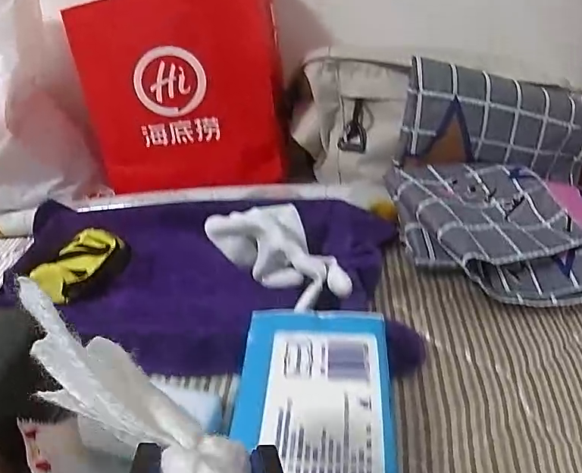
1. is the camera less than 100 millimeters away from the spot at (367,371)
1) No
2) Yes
1
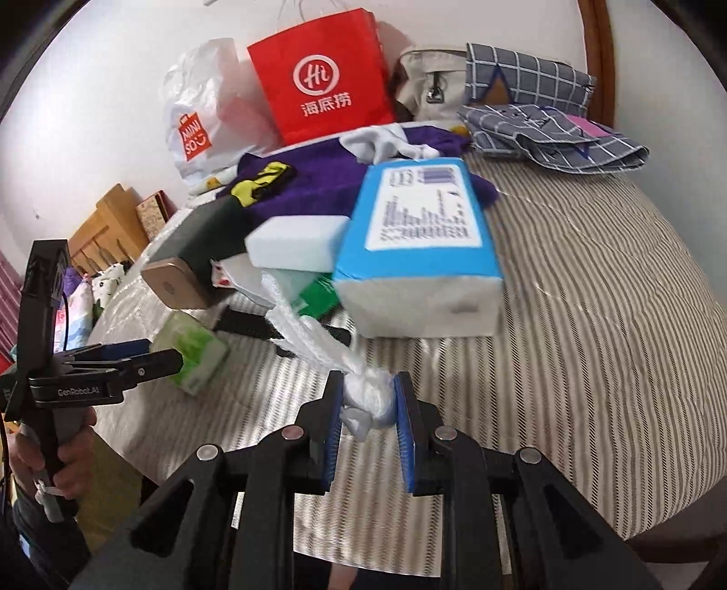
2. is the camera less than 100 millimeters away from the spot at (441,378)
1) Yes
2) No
2
